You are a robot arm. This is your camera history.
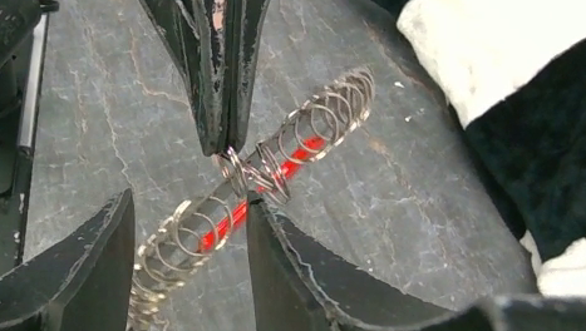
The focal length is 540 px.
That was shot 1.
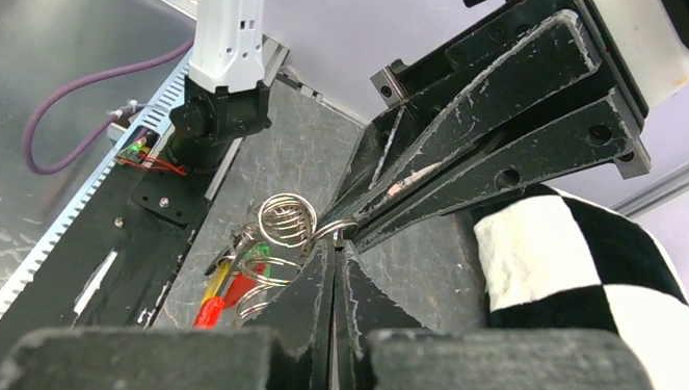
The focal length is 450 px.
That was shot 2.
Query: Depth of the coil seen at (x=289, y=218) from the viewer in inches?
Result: 6.9 inches
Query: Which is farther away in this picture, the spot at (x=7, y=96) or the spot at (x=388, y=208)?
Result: The spot at (x=7, y=96)
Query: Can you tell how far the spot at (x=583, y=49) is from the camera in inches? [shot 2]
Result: 5.5 inches
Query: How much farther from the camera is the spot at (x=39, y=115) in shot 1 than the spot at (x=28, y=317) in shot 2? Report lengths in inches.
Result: 3.1 inches
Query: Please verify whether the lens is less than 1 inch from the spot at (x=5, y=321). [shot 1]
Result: No
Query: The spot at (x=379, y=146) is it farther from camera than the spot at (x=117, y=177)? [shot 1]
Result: Yes
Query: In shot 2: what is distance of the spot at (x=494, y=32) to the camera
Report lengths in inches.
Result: 6.4 inches
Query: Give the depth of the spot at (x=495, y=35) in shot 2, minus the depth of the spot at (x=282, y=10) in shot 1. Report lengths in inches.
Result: -18.6 inches
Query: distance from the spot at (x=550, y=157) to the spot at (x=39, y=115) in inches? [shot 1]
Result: 17.7 inches
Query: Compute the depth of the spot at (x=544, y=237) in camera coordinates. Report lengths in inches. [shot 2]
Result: 24.5 inches
